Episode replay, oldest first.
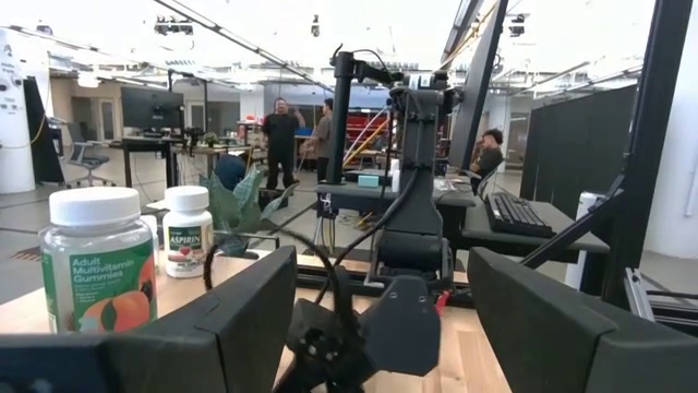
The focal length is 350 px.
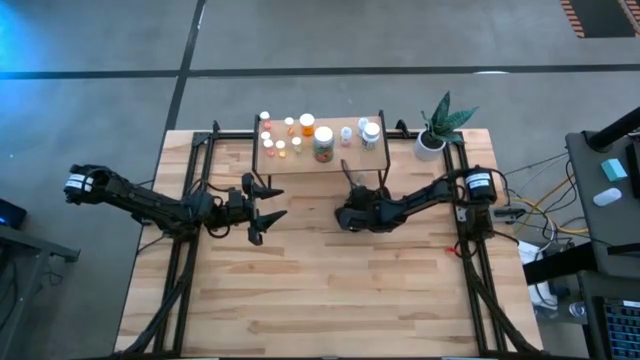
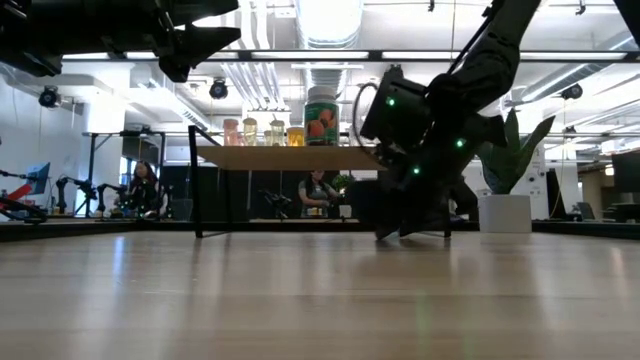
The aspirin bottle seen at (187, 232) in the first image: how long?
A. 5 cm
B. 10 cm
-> B
